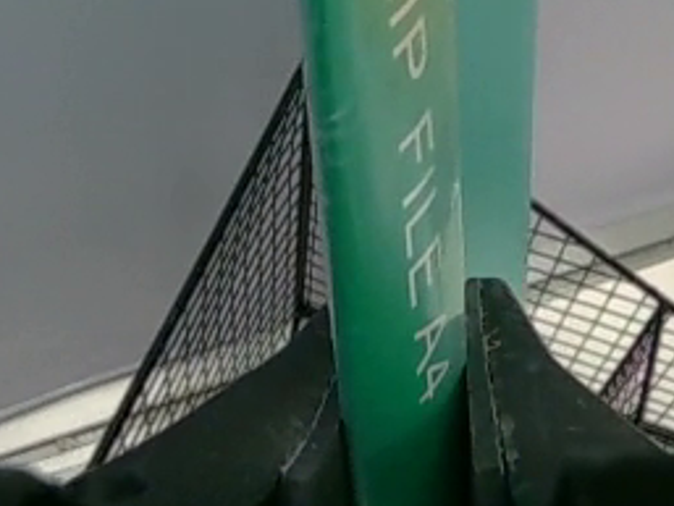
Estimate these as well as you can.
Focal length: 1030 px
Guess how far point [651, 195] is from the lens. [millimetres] Approximately 616 mm.
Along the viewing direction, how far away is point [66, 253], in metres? Approximately 0.440 m.
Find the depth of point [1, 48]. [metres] Approximately 0.332 m.
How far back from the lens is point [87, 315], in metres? Approximately 0.486 m.
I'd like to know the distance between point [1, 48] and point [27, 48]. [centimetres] Approximately 0.8 cm.
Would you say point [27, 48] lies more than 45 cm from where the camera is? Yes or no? No.
